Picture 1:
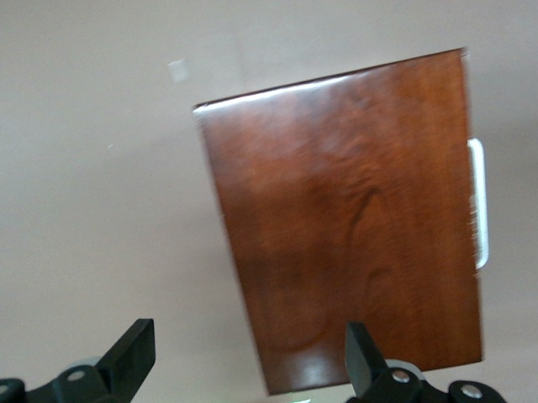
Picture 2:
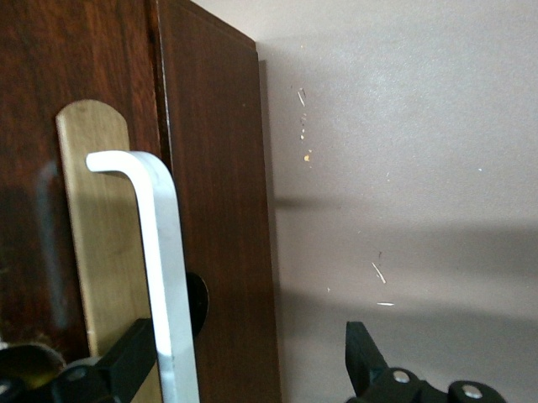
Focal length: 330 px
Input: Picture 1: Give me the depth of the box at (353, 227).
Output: 33.6 centimetres
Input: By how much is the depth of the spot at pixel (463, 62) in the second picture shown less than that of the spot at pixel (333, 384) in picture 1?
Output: 18.6 centimetres
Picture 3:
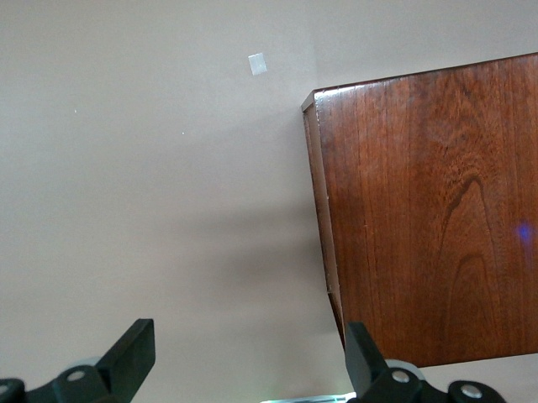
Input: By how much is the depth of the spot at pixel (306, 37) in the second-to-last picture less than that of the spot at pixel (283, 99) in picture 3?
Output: 29.3 centimetres
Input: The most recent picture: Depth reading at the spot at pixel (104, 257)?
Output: 59.3 centimetres
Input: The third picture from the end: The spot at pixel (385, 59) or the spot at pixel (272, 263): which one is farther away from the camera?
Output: the spot at pixel (385, 59)
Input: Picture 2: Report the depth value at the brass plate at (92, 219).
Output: 12.5 centimetres
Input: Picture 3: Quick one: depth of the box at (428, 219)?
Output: 35.5 centimetres
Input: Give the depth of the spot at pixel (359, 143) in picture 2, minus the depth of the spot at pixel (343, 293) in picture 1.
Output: -12.3 centimetres
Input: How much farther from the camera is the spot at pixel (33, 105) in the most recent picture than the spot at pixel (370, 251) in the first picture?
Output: 19.6 centimetres
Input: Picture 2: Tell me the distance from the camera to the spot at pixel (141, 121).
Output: 15.1 centimetres
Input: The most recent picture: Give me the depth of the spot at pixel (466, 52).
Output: 51.1 centimetres
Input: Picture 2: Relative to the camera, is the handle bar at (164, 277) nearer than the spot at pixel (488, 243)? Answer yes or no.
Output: yes
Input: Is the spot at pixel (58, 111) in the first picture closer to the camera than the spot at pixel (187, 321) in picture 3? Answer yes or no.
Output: yes
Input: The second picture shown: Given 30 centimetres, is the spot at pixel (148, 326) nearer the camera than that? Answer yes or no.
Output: yes
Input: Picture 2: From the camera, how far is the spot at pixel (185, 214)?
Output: 17.3 centimetres
